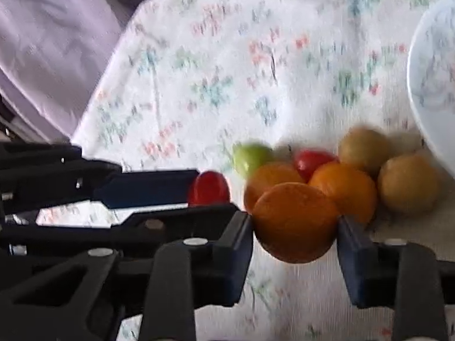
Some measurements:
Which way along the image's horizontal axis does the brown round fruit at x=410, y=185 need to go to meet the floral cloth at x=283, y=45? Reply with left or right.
left
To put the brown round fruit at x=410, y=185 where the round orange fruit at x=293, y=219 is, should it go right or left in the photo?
left
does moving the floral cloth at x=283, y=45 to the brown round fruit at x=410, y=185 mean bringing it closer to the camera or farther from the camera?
closer
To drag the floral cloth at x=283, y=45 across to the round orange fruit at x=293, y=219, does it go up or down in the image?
down
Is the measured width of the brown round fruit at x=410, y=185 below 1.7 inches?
Yes.
